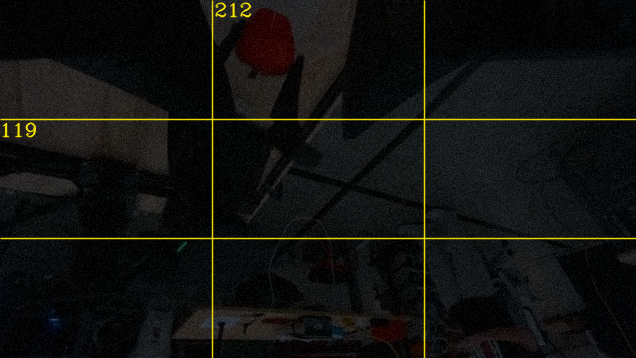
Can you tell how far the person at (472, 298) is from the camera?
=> 2.37 m
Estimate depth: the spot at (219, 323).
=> 2.39 m
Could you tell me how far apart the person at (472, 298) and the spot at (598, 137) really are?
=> 1.48 m
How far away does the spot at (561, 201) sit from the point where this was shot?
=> 3.03 m
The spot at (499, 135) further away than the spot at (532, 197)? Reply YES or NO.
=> NO
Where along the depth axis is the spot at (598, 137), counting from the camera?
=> 2.30 m
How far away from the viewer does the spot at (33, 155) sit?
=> 0.72 m
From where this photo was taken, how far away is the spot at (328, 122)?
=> 1.95 m
